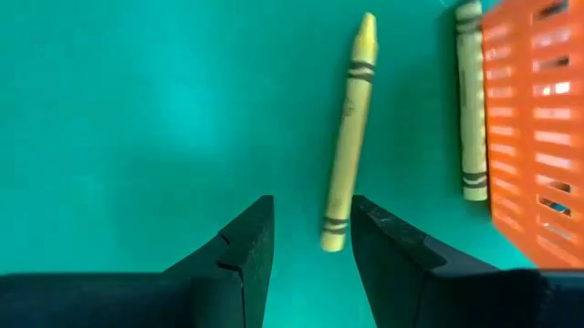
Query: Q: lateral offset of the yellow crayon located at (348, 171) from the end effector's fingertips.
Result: 1.2 centimetres to the right
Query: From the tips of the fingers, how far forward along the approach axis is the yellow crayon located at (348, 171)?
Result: 1.2 centimetres
